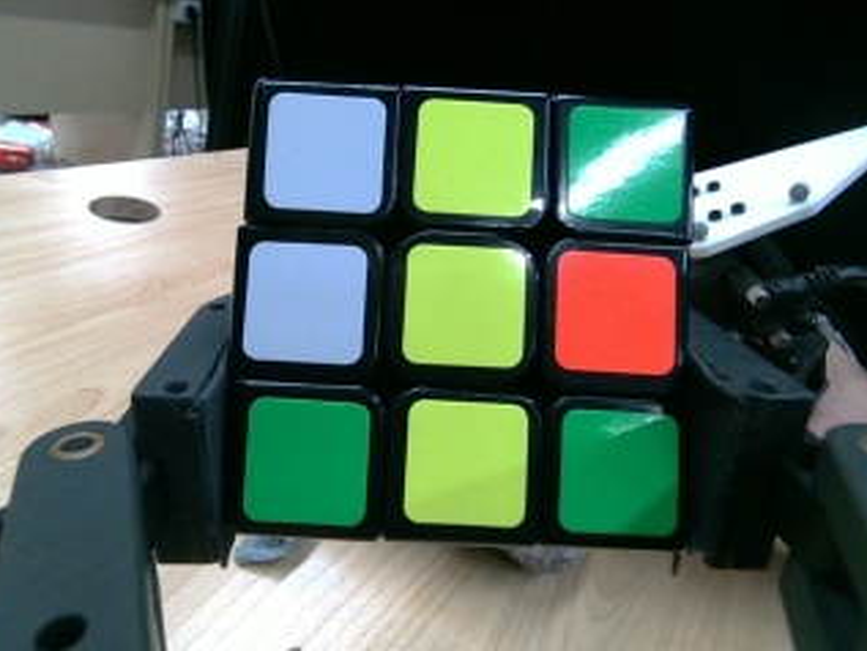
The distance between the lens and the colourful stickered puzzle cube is 83 mm.
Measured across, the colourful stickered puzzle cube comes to 63 mm.
